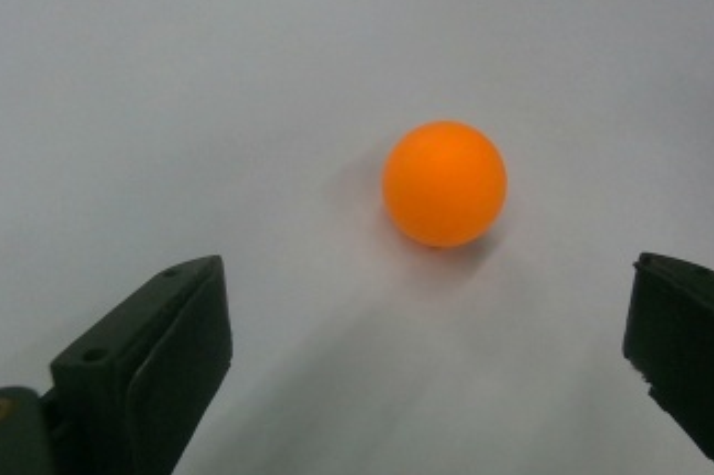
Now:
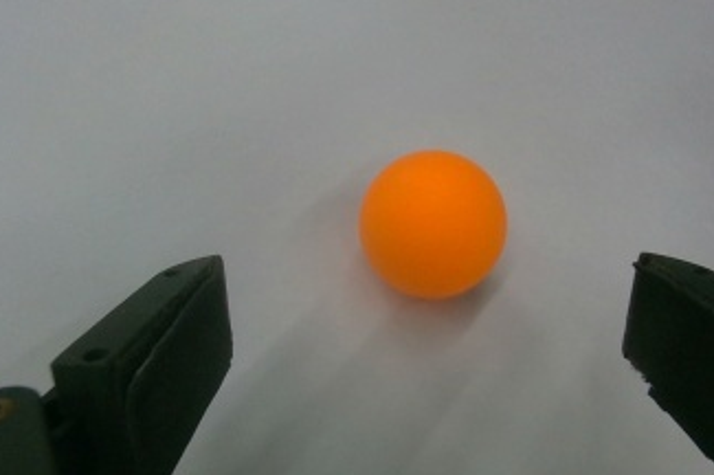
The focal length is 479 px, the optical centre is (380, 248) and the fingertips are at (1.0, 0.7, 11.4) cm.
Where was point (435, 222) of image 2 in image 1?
[447, 181]
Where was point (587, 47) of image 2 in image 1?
[583, 45]
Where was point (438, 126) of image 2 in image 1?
[446, 111]
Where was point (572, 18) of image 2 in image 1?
[570, 19]
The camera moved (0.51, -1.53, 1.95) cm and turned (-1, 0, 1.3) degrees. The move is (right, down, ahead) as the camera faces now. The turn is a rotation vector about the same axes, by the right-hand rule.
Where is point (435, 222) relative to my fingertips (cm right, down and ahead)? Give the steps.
Same point in image 1: (447, 181)
Lens distortion: small
Corrected for the turn = (447, 181) rotated by (1, 0, -1.3) degrees = (446, 171)
Disparity in y = 171 − 222 = -51 px
Pixels from centre = 171 − 248 = -77 px
Depth = (focal length × move down − pixels from centre × move ahead) ÷ disparity = (479 × (-1.53) − (-77) × 1.95) ÷ (-51) = (-732.87 − (-150.15)) ÷ (-51) = -582.72 ÷ (-51) = 11.4 cm
Right of the camera = (x − centre x) × depth ÷ focal length = (435 − 380) × 11.4 ÷ 479 = 1.3 cm
Down from the camera = (y − centre y) × depth ÷ focal length = (222 − 248) × 11.4 ÷ 479 = -0.6 cm
Offset = (right, down, depth) − fingertips = (1.3, -0.6, 11.4) − (1.0, 0.7, 11.4) = (0.3, -1.3, 0.0) cm
Would closing now pinch that exact spot? maybe
